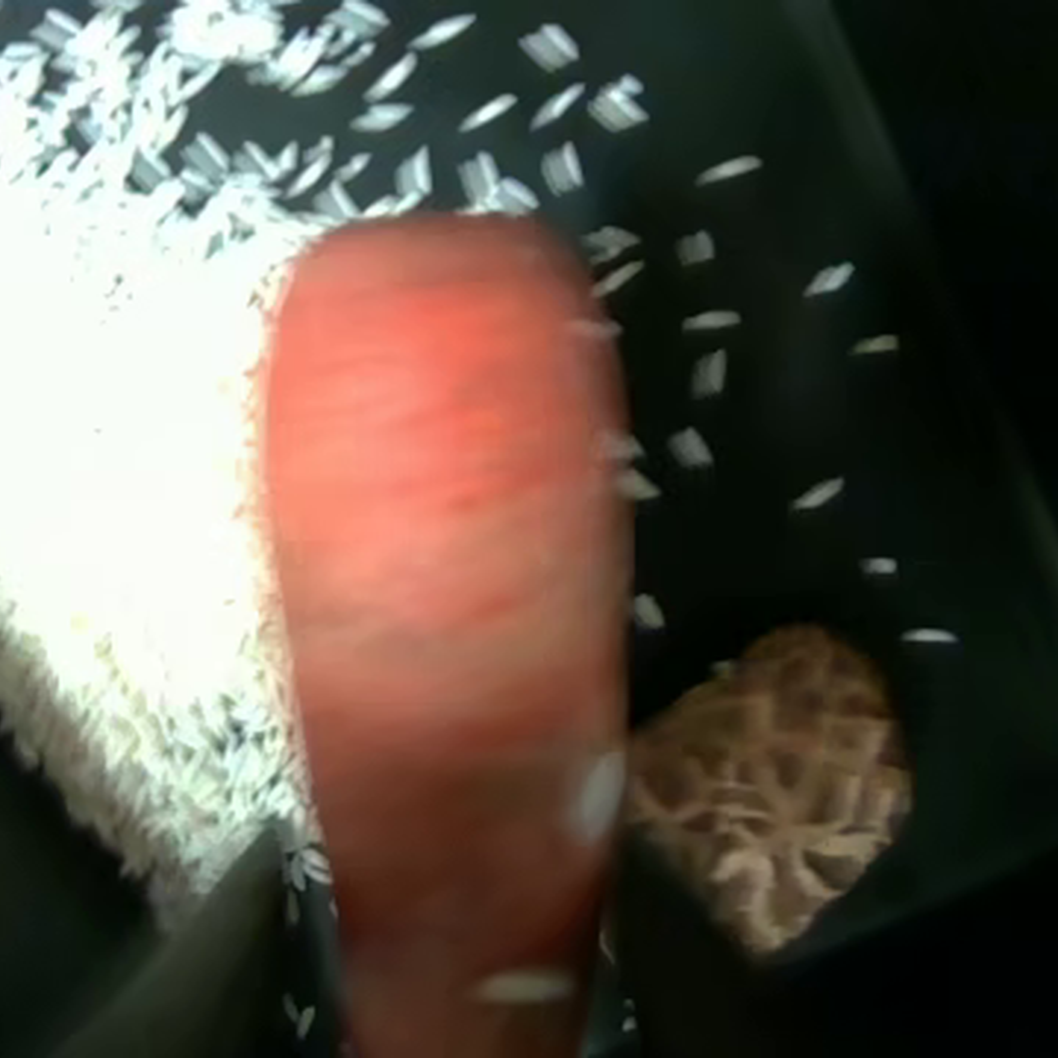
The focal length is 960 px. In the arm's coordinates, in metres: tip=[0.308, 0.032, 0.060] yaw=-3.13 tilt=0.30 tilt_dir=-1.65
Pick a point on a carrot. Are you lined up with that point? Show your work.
Carrot: pixel (442, 398)
Where the gripper would land: (444, 867)
Gap right in the picture ≈ 0.000 m
Gap up in the picture ≈ 0.047 m
Picture right, in the arm's axes = (cos(yaw), sin(yaw)) = (cos(-3.13), sin(-3.13)) = (-1.000, -0.012)
Picture up, in the arm's axes = (-sin(yaw), cos(yaw)) = (0.012, -1.000)
Move = gap right · picture right + gap up · picture up = 0.000 · (-1.000, -0.012) + 0.047 · (0.012, -1.000) = (0.001, -0.047) m
Goal = tip + move = (0.308, 0.032) + (0.001, -0.047) = (0.309, -0.015) m
Distance to move = √(0.001² + (-0.047)²) = 0.047 m
Lined up (within 0.02 m)? 0.047 ≥ 0.02, so no
